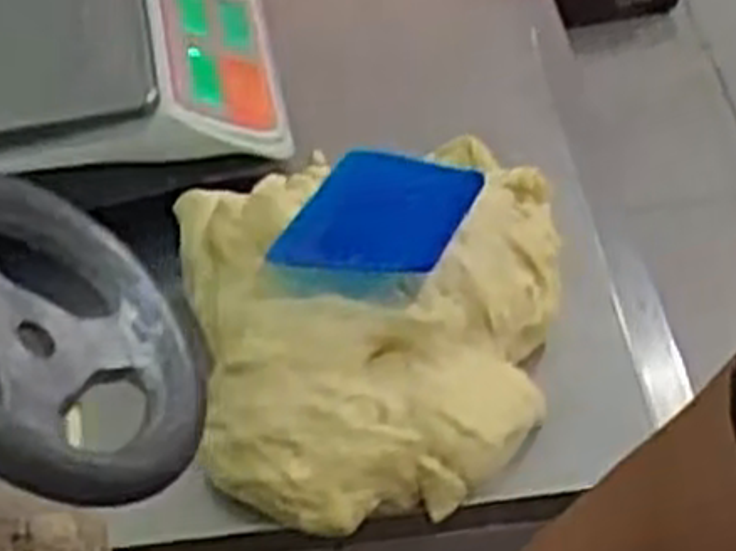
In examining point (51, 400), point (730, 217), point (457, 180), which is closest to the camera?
point (51, 400)

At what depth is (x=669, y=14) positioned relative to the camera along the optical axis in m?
2.360

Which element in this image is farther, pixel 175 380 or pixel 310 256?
pixel 310 256

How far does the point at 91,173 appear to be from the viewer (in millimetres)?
874

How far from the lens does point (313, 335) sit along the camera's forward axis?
0.740 metres

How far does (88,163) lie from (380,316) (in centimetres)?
25.1

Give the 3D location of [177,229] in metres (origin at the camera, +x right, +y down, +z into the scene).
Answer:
(-0.127, -0.031, 0.868)

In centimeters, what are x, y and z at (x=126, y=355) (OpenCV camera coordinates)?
(-8.3, 2.7, 44.6)

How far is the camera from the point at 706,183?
1954 mm

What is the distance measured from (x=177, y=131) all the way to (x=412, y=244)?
8.03 inches

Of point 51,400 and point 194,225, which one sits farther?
point 194,225

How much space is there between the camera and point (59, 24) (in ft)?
3.824

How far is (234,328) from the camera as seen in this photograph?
0.745 metres

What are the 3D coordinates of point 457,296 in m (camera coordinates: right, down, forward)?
(0.052, 0.012, 0.757)

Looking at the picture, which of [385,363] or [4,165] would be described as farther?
[4,165]

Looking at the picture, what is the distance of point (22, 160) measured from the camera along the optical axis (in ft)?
2.787

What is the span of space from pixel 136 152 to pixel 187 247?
77mm

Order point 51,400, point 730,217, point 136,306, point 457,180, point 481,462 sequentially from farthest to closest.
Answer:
point 730,217 > point 457,180 > point 481,462 > point 136,306 > point 51,400

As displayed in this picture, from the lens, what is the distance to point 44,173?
0.868m

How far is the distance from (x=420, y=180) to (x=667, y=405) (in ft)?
3.239

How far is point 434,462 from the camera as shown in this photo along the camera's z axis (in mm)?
714

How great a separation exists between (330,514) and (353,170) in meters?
0.221

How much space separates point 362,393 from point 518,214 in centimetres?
17.0
